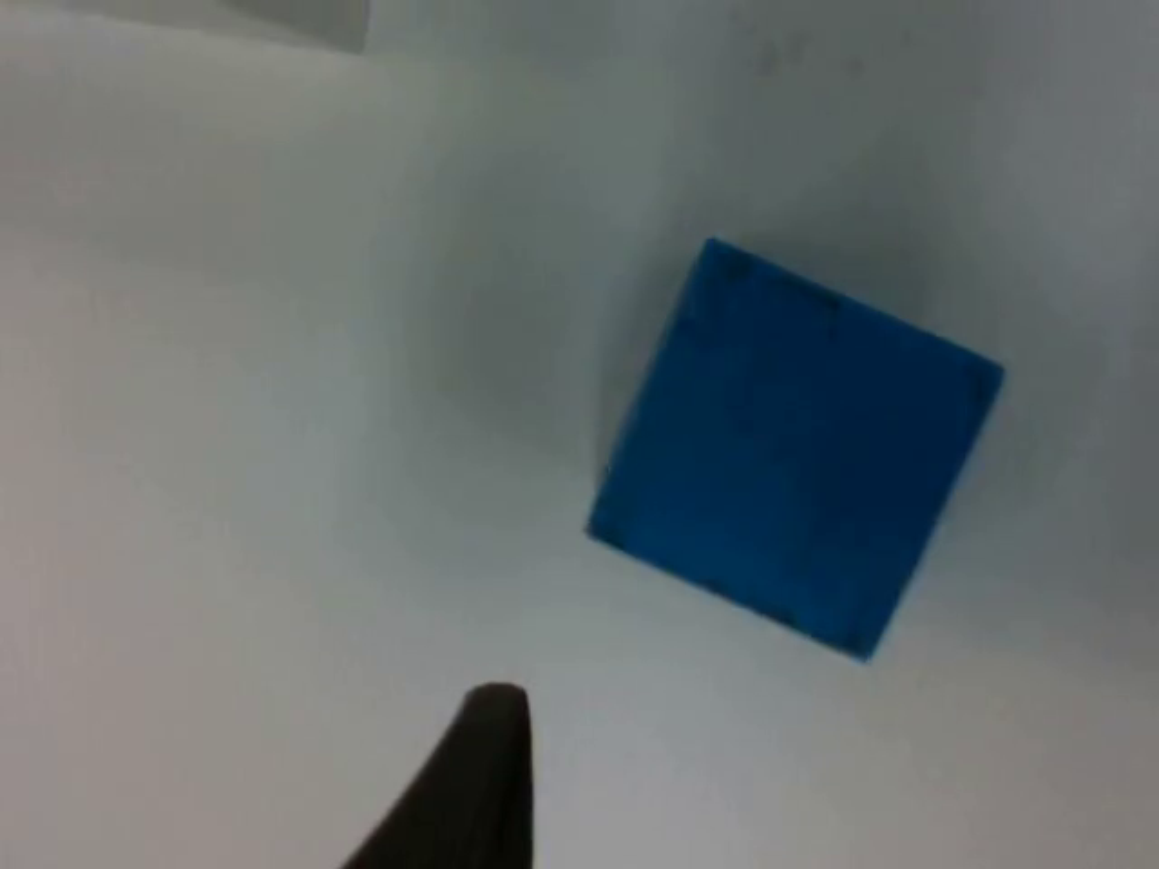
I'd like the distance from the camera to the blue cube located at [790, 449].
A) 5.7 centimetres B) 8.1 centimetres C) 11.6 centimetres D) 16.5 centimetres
D)

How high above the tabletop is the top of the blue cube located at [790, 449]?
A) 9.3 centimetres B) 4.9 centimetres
B)

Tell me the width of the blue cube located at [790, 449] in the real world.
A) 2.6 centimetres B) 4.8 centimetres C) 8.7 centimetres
B)

